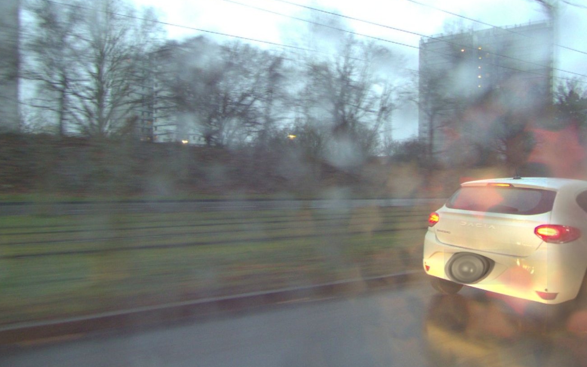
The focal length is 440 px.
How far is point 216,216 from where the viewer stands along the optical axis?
43.9ft

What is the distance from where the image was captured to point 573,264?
455 cm

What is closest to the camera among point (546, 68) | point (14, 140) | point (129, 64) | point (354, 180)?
point (129, 64)

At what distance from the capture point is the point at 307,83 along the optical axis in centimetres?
1899

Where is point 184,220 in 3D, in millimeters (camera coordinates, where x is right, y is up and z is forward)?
(-3006, -976, 11946)

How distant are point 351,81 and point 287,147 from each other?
8.50 metres

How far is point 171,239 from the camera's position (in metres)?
8.46

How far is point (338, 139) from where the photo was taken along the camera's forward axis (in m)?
41.2

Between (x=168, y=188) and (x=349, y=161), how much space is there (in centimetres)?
1658

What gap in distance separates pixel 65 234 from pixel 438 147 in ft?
118

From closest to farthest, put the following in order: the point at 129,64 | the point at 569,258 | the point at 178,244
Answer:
the point at 569,258 < the point at 129,64 < the point at 178,244

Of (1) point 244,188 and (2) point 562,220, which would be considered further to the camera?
(1) point 244,188

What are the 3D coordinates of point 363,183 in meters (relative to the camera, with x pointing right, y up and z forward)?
(5.23, 0.01, 34.48)

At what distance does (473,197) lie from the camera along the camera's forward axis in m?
4.64

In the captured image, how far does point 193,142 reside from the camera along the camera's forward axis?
32.1m

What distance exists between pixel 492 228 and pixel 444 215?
1.56 feet

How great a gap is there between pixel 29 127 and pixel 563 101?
3584cm

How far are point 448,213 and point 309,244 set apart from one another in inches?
164

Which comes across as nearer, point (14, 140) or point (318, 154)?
point (14, 140)

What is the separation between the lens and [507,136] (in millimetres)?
47558

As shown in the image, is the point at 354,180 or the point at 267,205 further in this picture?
the point at 354,180

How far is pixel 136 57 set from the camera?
516cm

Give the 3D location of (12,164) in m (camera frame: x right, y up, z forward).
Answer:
(-14.99, 0.99, 22.28)
